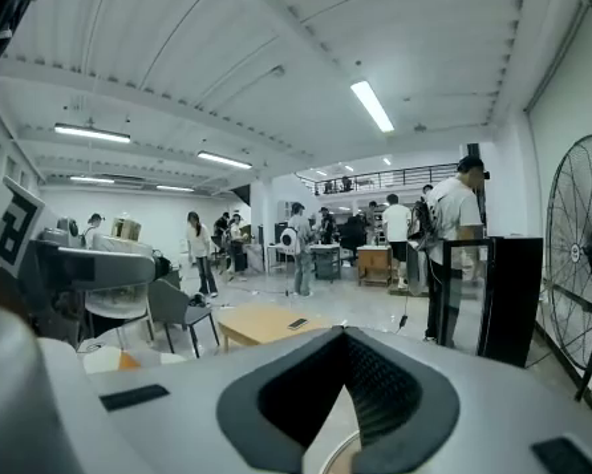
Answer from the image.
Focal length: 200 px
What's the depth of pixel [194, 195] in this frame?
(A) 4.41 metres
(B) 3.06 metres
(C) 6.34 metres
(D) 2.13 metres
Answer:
C
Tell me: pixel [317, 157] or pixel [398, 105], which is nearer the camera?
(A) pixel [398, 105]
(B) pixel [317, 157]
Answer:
A
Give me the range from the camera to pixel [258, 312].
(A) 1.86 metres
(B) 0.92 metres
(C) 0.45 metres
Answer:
A
